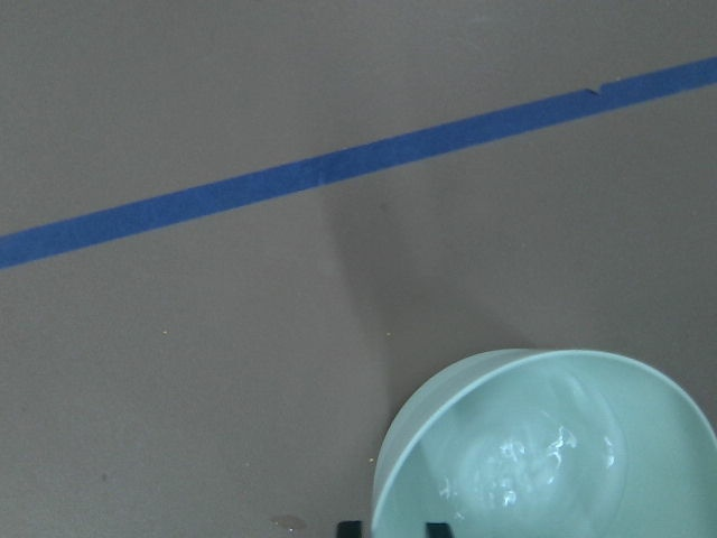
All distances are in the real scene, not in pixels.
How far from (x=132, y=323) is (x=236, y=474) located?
0.215 ft

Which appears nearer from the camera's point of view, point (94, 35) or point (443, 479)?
point (94, 35)

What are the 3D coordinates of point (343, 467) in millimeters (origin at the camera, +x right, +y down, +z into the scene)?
(-6, 74, 194)

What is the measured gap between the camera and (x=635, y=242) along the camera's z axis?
207 millimetres

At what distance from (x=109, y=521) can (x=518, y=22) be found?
23.0 centimetres

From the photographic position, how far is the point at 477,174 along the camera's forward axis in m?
0.191

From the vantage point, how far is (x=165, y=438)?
18.2 cm

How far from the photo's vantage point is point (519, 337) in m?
0.201

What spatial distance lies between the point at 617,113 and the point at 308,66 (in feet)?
0.391

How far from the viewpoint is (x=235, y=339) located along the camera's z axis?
18.2 cm

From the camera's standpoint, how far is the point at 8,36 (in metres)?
0.160

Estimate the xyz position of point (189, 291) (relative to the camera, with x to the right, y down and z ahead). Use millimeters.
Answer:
(-58, 7, 178)

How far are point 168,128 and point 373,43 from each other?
0.075 m

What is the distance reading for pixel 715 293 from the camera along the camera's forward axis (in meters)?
0.216

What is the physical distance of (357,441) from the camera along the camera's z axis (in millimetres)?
194

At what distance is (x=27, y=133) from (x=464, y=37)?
14.9cm

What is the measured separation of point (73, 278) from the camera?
17.1cm

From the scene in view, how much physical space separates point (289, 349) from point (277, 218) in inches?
1.84

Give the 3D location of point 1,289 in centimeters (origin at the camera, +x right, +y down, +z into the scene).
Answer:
(-11.6, 0.6, 16.8)

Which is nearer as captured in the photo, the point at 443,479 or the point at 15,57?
the point at 15,57
